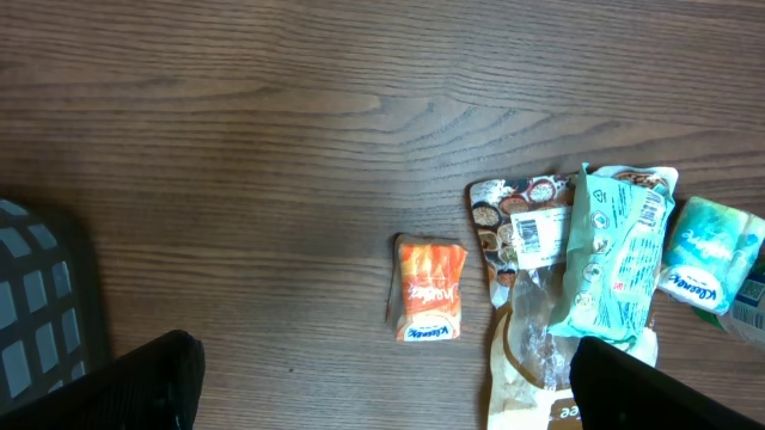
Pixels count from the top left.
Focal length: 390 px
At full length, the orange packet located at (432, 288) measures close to 0.075m.
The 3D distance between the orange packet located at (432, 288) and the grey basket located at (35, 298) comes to 0.235m.
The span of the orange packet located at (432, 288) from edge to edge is 0.051m.
